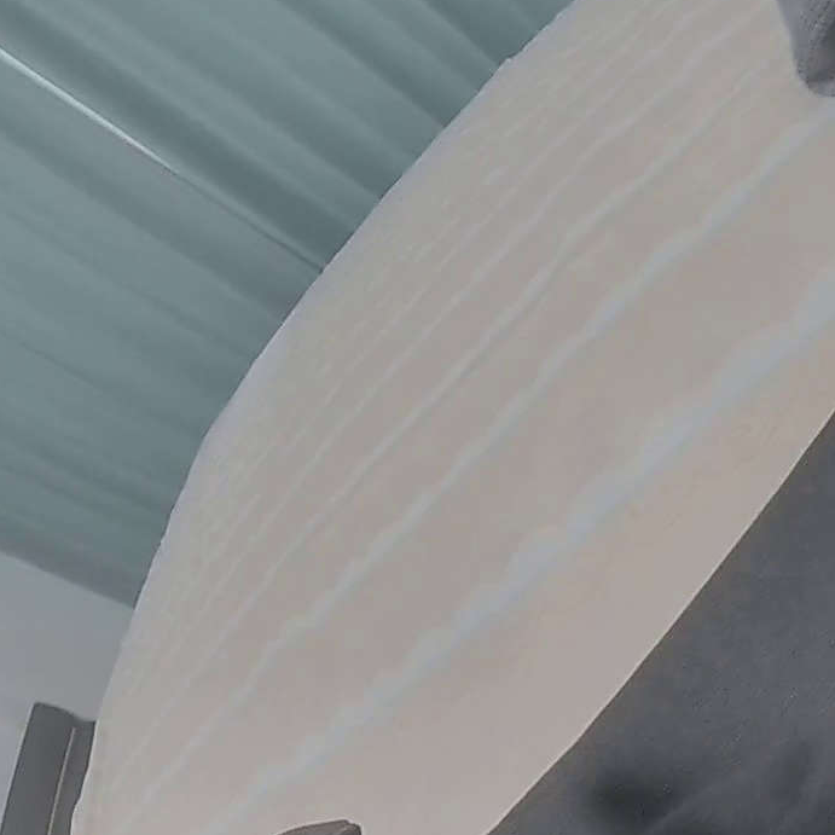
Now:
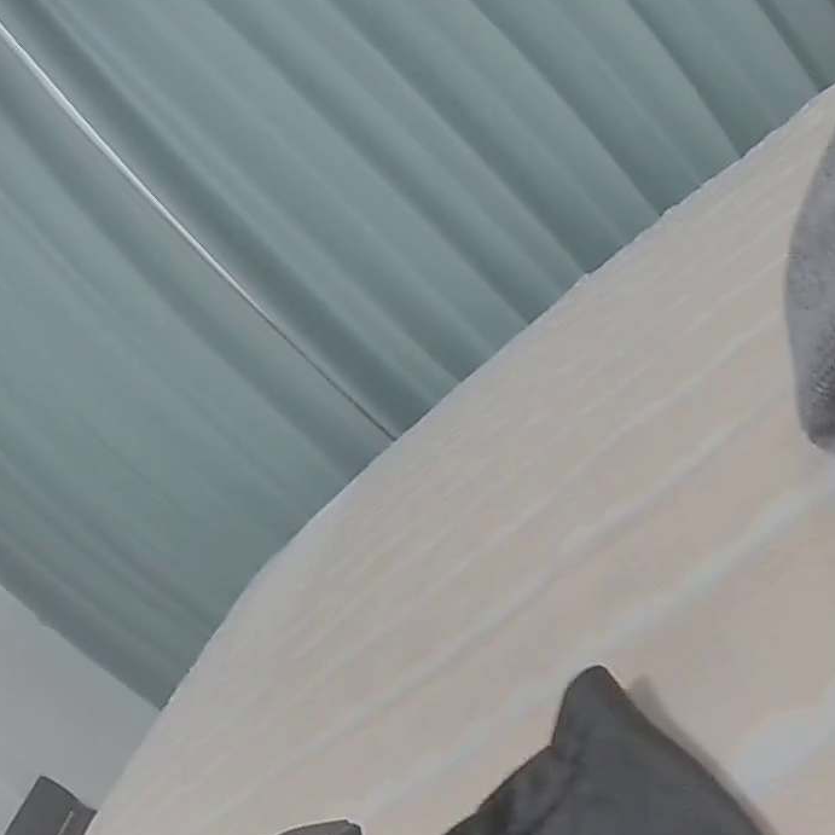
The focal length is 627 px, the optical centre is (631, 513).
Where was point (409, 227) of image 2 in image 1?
[308, 47]
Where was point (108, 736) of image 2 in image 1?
[95, 647]
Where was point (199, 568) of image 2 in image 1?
[146, 451]
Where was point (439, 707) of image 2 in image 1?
[470, 402]
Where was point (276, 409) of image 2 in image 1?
[195, 265]
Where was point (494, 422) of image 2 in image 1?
[445, 198]
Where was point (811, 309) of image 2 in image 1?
out of view
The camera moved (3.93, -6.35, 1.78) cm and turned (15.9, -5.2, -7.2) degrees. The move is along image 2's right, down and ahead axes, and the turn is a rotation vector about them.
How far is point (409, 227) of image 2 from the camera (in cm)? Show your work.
Match in image 1: (308, 47)
Lens distortion: too large to triangulate
Depth by eye ~ 118.6 cm
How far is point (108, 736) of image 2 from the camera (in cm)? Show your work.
Match in image 1: (95, 647)
Lens distortion: too large to triangulate
Depth by eye ~ 177.8 cm
